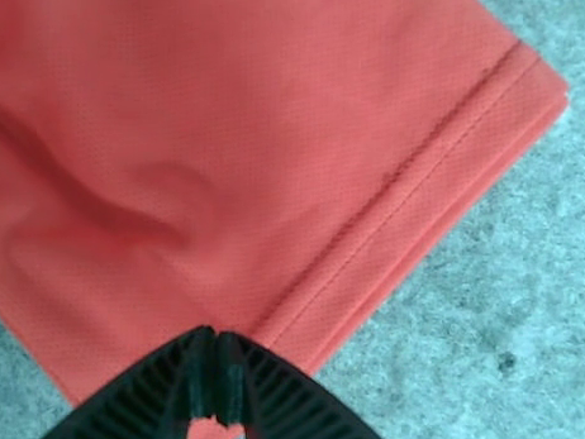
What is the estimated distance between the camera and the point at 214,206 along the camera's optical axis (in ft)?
0.501

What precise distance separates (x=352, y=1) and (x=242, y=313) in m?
0.093

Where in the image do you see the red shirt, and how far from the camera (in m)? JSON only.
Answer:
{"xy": [190, 129], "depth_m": 0.159}

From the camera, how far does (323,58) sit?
0.543 feet

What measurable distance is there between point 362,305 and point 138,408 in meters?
0.081

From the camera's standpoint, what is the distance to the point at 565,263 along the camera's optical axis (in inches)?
6.83

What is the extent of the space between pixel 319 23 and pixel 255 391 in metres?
0.109

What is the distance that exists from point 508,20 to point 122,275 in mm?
133

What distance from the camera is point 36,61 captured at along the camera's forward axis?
0.517ft

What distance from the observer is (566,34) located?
6.91 inches

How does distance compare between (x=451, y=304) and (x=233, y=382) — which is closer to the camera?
(x=233, y=382)

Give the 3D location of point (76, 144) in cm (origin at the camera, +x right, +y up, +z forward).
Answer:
(-5.7, 2.0, 15.1)

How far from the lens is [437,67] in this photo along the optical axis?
16.1cm

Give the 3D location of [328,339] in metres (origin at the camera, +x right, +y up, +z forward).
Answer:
(0.010, -0.033, 0.156)

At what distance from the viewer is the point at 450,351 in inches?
6.70

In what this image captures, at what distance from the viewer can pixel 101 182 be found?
15.1cm

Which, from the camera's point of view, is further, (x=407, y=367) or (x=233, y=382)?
(x=407, y=367)

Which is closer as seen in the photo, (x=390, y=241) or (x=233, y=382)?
(x=233, y=382)
